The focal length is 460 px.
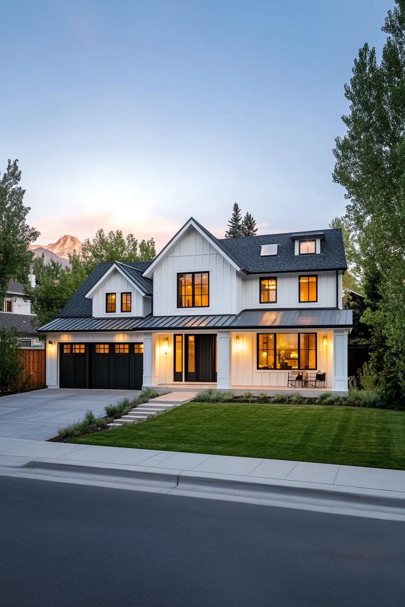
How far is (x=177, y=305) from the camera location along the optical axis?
23.6m

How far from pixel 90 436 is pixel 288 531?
8.04 metres

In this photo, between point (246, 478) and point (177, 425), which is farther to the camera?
point (177, 425)

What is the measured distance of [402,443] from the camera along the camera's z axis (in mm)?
11547

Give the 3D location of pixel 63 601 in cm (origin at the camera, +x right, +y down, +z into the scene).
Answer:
(-136, 294, 450)

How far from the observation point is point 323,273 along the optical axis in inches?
879

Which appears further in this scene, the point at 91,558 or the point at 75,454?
the point at 75,454

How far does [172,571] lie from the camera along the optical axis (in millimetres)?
5117

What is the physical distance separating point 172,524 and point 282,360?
1601 centimetres

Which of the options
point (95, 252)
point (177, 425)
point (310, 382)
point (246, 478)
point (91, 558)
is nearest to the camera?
point (91, 558)

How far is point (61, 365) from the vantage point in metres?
25.6

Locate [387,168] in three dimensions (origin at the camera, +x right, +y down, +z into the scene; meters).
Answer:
(6.55, -4.77, 16.14)

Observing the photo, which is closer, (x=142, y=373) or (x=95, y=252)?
(x=142, y=373)

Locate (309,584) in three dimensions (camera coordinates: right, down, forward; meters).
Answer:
(1.14, 3.00, 4.86)

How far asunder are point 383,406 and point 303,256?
8.51 meters

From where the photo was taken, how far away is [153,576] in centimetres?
500

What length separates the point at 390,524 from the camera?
6773mm

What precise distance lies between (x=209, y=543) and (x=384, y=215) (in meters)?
13.1

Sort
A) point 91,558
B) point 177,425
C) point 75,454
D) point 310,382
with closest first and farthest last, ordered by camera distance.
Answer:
point 91,558, point 75,454, point 177,425, point 310,382

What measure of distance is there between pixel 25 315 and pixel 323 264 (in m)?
28.0

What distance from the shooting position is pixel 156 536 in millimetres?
6156

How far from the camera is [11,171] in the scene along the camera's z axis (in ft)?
75.8

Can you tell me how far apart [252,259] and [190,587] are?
20300mm
